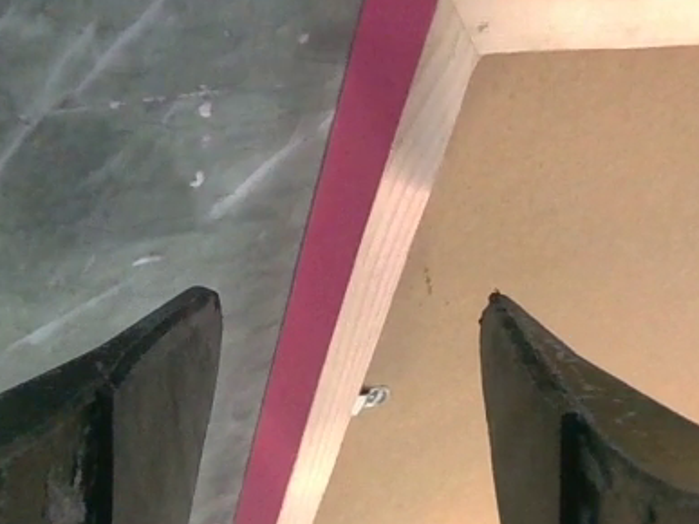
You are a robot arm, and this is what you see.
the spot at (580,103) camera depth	0.183 metres
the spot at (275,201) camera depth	0.169 metres
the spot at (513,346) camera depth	0.112 metres
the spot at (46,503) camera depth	0.073 metres
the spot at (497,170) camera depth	0.183 metres
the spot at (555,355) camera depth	0.108 metres
